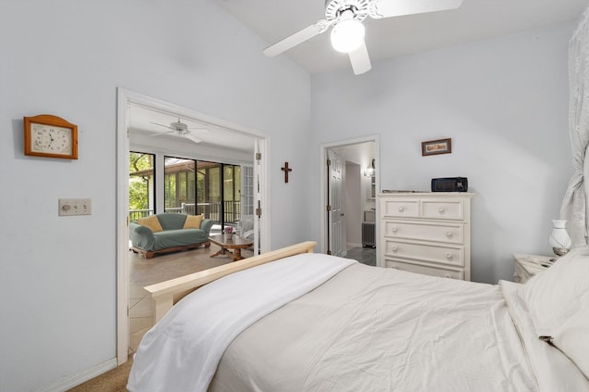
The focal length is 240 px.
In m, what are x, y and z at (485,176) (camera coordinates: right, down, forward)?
(2.06, -0.21, 2.62)

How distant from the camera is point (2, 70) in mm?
1296

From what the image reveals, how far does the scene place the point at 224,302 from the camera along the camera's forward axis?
104 cm

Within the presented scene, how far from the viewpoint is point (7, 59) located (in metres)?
1.31

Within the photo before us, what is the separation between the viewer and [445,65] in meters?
2.85

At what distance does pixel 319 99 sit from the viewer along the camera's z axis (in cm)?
371

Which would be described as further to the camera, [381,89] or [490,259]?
[381,89]

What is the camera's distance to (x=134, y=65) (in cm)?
181

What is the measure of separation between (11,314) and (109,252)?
20.2 inches

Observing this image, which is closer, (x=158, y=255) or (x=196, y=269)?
(x=196, y=269)

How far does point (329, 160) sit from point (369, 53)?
1.50 metres

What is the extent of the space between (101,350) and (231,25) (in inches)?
120

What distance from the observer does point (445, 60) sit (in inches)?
112

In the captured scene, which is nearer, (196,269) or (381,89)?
(381,89)

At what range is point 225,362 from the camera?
0.82 m

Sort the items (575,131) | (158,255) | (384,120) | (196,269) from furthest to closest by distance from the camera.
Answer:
(158,255) > (196,269) > (384,120) > (575,131)

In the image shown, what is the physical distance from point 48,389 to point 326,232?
302 cm

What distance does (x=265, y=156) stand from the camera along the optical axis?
9.90 ft

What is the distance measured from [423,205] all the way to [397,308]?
1.71 meters

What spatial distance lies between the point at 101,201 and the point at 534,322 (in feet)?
7.72

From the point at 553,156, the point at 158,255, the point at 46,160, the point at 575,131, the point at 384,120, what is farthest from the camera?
the point at 158,255

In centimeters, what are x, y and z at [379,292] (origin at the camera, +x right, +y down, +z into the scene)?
(44, 51, 128)

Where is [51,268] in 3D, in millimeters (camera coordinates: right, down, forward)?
(-1454, 432, 1453)
